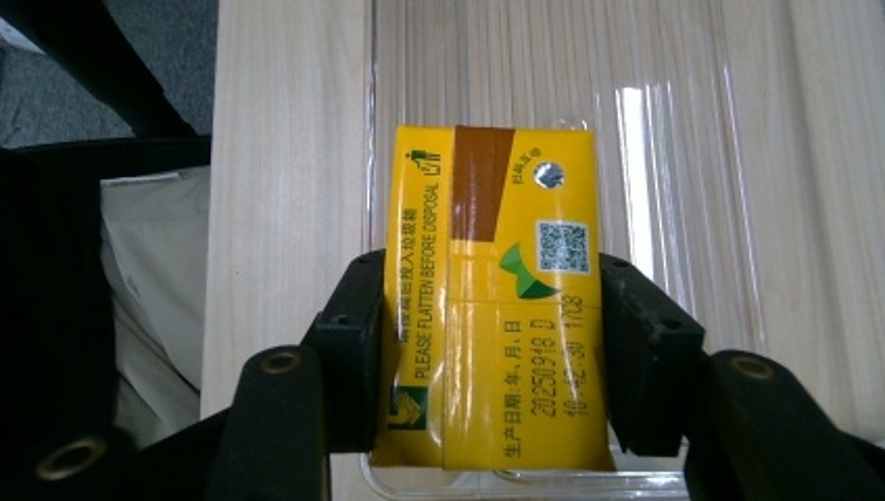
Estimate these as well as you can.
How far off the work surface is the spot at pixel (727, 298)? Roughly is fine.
0 mm
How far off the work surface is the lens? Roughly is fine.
196 mm
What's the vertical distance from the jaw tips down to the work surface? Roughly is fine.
85 mm
